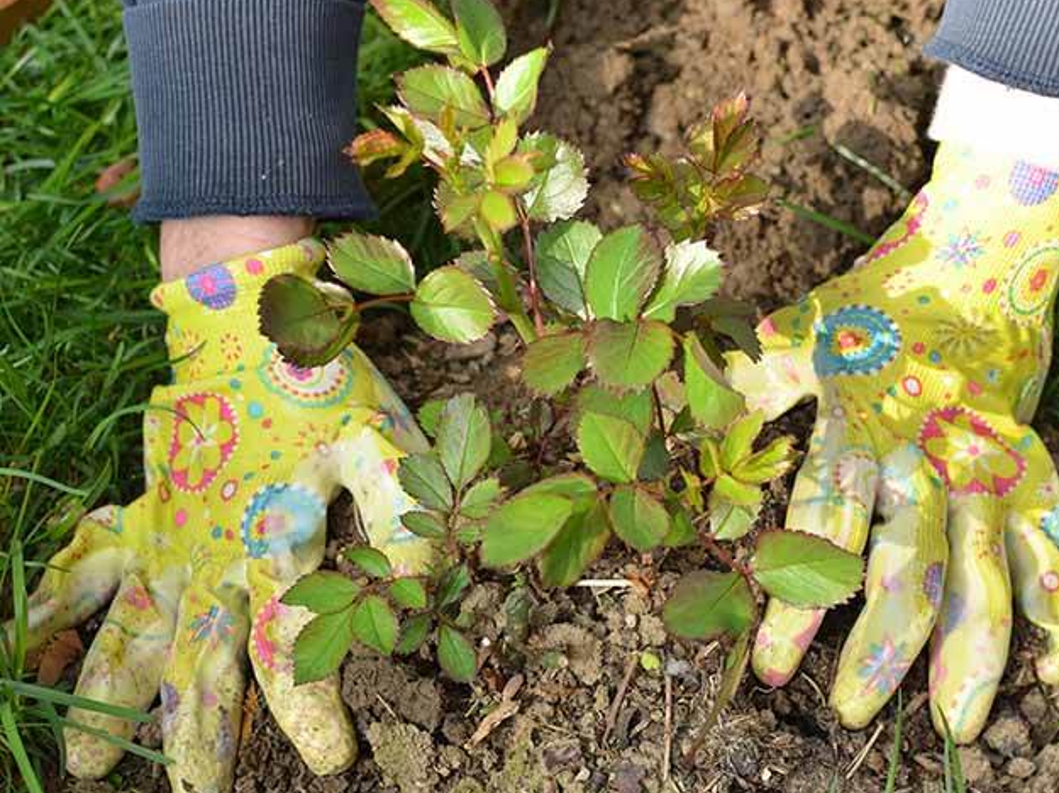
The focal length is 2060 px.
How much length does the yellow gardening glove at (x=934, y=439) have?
21.6 centimetres
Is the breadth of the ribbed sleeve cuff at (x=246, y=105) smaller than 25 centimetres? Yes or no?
Yes
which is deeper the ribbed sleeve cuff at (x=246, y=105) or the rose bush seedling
The ribbed sleeve cuff
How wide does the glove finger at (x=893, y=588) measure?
2.6 centimetres
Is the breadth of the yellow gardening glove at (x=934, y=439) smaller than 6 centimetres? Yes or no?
No
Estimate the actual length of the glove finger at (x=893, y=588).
9.8 centimetres
